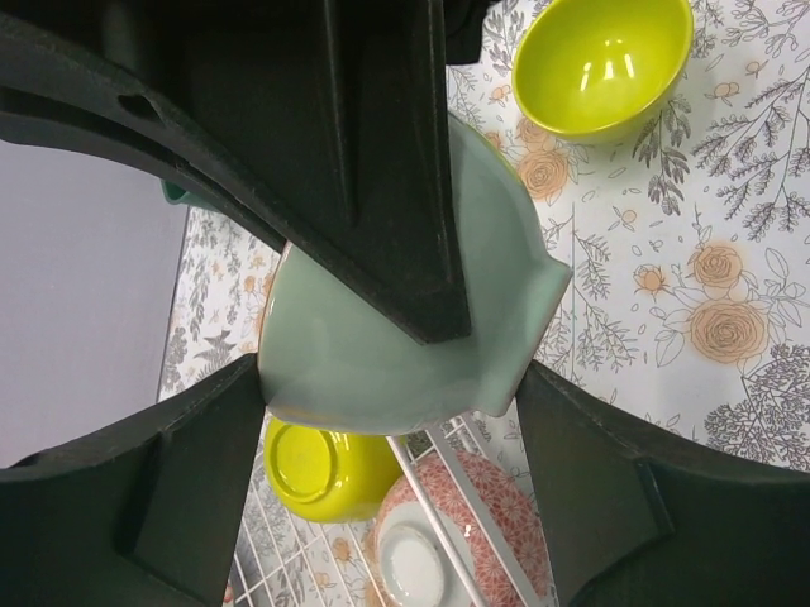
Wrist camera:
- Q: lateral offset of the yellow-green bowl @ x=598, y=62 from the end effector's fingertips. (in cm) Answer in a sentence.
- The off-center distance of the yellow-green bowl @ x=598, y=62 from the gripper centerline is 14.5 cm right.
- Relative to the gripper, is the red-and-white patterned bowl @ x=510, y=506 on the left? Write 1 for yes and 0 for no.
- 0
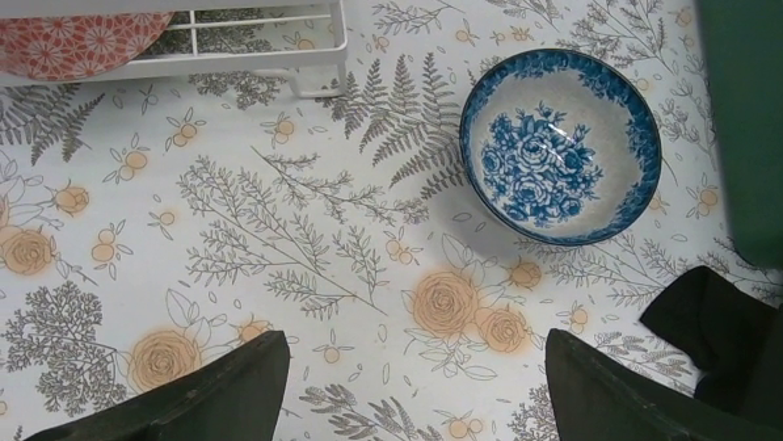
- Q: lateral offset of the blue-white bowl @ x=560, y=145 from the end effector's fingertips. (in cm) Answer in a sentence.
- The off-center distance of the blue-white bowl @ x=560, y=145 from the gripper centerline is 9.3 cm right.
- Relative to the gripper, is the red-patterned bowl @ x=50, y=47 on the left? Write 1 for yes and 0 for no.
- 1
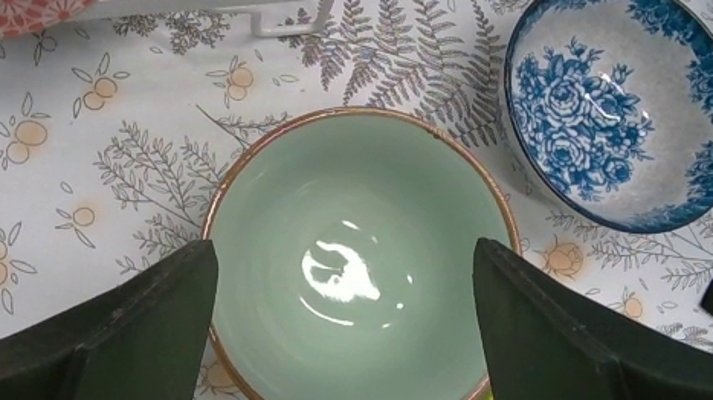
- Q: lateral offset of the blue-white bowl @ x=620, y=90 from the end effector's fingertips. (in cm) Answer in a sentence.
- The off-center distance of the blue-white bowl @ x=620, y=90 from the gripper centerline is 14.1 cm right.
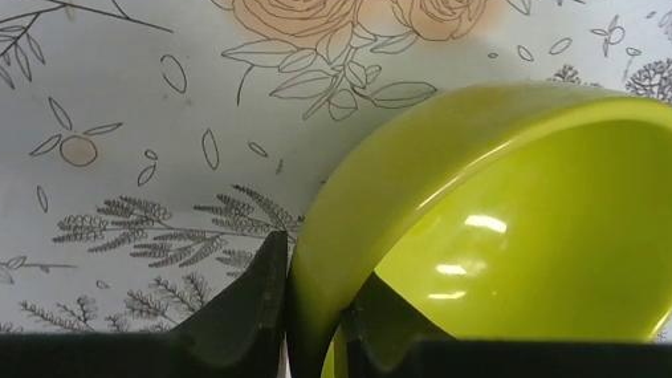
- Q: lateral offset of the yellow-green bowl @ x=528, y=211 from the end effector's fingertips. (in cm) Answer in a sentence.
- The off-center distance of the yellow-green bowl from the gripper centerline is 6.8 cm right.
